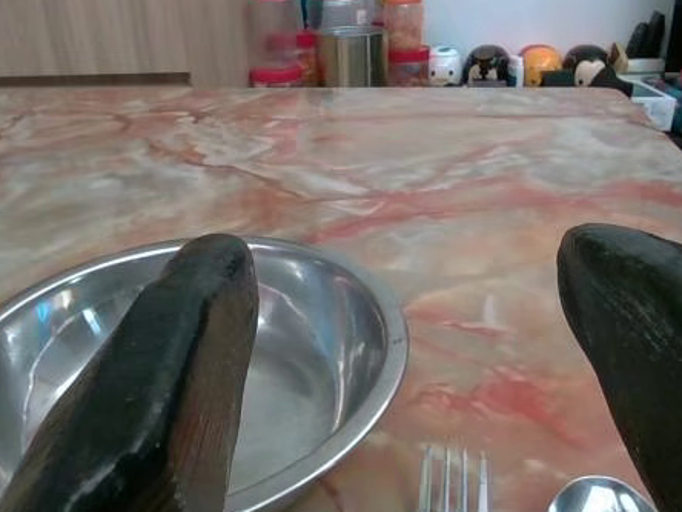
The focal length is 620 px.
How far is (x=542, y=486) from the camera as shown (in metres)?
0.23

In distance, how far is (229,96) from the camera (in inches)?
32.74

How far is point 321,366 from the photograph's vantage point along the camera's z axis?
288mm

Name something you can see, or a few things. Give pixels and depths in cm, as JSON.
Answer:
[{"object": "fork", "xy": [450, 509], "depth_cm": 22.1}]

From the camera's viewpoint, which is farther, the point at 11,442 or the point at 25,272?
the point at 25,272

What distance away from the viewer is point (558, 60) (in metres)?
1.37

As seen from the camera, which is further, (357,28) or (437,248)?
(357,28)

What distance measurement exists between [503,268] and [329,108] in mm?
434

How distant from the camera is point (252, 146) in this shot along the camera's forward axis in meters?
0.62

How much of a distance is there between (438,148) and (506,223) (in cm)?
17.8

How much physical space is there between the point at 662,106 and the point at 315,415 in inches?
42.33

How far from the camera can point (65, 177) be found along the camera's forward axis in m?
0.57

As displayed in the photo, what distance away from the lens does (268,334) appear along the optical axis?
31.1cm

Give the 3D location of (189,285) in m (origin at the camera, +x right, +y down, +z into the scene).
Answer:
(-0.019, 0.004, 0.079)

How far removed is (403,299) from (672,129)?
3.175ft

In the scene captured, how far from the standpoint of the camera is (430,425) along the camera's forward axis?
0.854ft

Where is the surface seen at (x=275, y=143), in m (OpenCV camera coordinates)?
(-0.068, -0.116, 0.628)

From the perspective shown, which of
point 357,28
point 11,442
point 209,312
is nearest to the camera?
point 209,312
